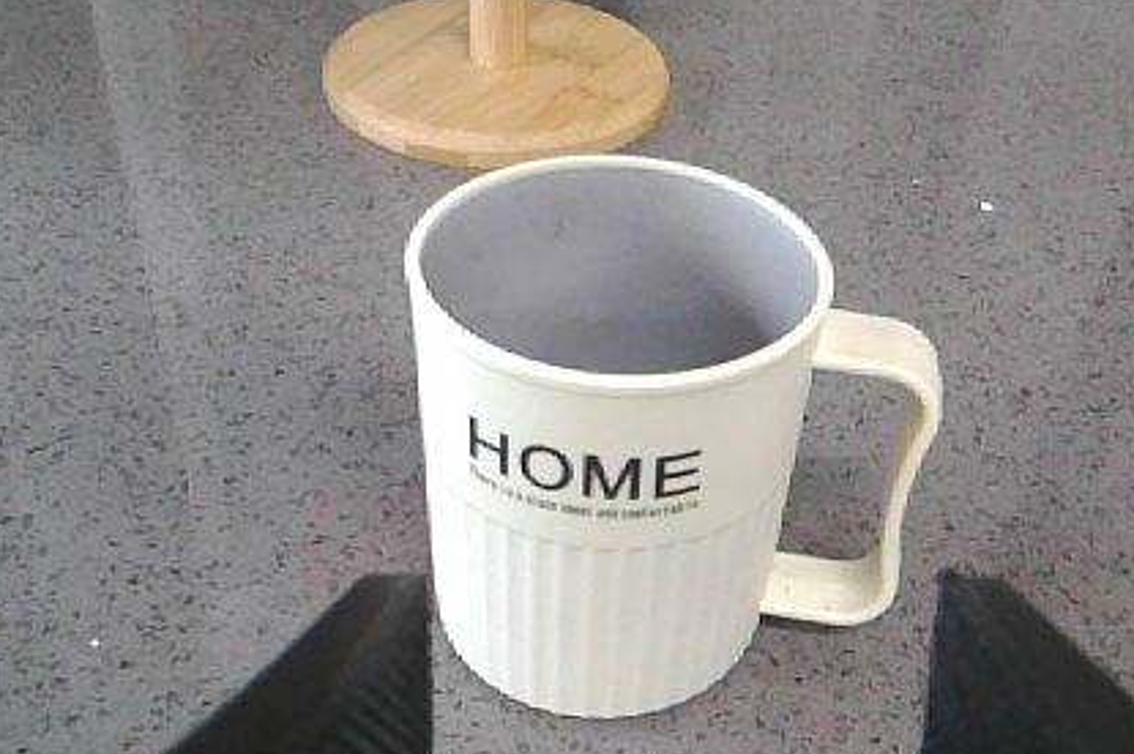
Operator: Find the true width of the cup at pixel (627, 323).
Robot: 10.3 centimetres
